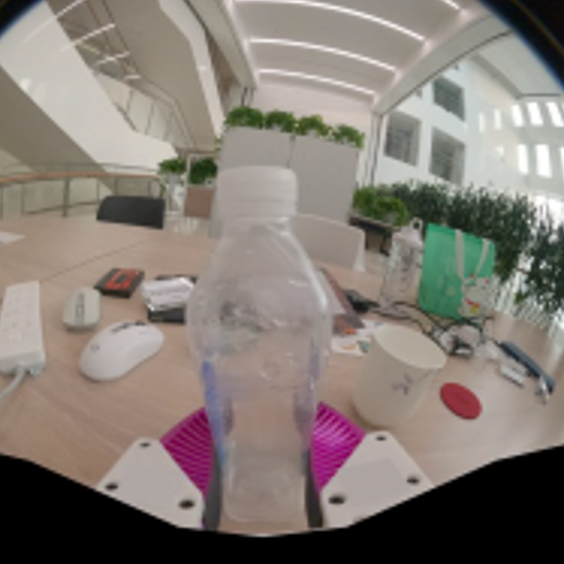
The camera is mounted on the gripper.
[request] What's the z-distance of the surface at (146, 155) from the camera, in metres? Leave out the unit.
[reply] 4.23
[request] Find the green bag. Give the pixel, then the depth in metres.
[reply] (438, 269), 0.65 m
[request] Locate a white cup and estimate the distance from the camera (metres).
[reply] (396, 366), 0.22 m
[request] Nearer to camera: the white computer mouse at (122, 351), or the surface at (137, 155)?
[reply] white computer mouse at (122, 351)
